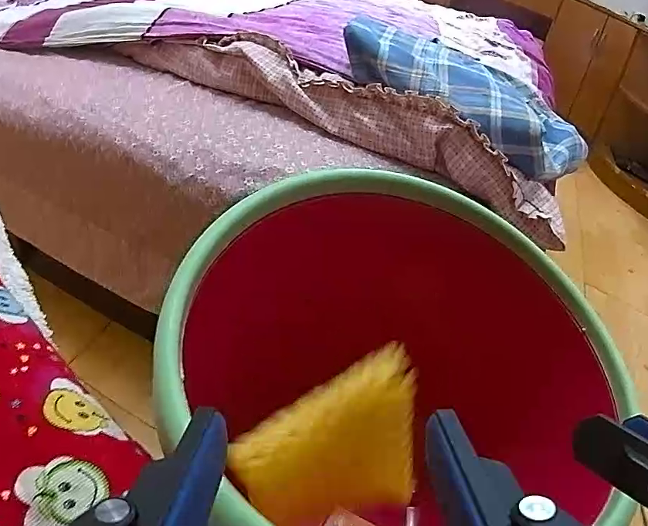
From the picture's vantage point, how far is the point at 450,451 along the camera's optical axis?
0.095m

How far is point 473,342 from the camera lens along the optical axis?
314 millimetres

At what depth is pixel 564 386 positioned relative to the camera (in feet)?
0.840

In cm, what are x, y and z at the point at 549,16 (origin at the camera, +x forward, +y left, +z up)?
(218.3, -124.0, 140.3)

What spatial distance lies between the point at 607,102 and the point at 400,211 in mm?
2414

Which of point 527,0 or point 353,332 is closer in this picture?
point 353,332

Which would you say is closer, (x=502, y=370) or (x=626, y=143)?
(x=502, y=370)

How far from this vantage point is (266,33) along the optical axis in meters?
0.649

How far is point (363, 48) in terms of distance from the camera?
0.581 meters

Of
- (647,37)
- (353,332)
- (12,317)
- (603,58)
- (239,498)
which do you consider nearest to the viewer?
(239,498)

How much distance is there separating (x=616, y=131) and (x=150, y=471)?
262.2 cm

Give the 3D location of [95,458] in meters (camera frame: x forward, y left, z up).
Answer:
(0.151, 0.086, -0.071)

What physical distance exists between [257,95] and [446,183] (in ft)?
1.003

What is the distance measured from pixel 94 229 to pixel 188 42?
34.1 cm

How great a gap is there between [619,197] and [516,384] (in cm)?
208.2

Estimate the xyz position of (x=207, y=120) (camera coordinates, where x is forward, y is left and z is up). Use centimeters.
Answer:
(62.8, 16.2, 19.9)

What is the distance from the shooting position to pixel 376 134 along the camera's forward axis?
581 millimetres

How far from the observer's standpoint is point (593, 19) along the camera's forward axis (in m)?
1.987

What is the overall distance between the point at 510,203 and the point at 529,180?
0.145 feet

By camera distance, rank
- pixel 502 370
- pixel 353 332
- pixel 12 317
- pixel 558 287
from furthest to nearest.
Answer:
pixel 353 332 > pixel 502 370 > pixel 558 287 > pixel 12 317

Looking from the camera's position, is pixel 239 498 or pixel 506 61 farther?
pixel 506 61

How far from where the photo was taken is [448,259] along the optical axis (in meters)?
0.302

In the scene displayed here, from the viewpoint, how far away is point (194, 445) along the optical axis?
0.319ft
